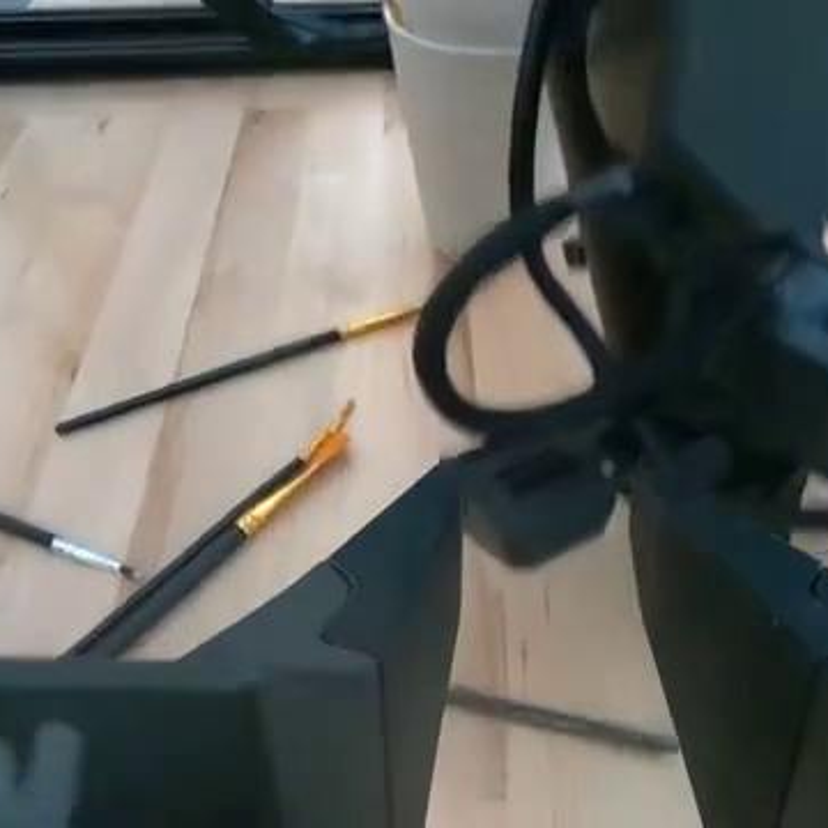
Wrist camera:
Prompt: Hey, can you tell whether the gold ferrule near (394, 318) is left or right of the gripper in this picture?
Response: left

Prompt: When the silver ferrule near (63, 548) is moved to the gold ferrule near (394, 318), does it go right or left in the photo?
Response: right

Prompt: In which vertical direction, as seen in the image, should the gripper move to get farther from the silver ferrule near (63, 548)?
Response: up

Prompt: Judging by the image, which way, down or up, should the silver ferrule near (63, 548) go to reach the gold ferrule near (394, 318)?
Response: up

